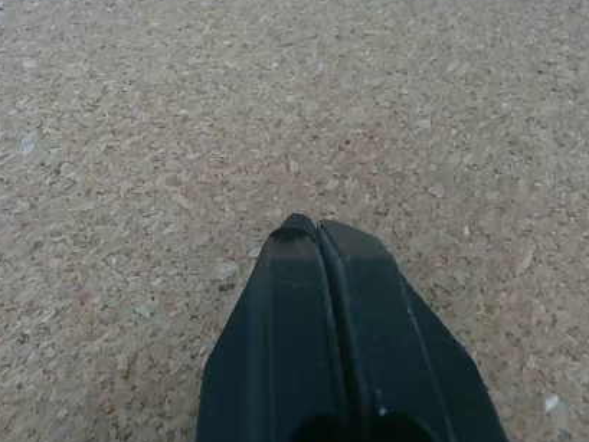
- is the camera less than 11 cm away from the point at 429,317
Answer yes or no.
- Yes.
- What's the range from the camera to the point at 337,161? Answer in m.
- 0.127 m.
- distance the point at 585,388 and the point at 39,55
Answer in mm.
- 146 mm.
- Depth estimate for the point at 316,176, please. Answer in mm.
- 123 mm.
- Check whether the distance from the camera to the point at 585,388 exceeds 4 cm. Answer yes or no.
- Yes.
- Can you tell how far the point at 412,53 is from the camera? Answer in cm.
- 15.5 cm.
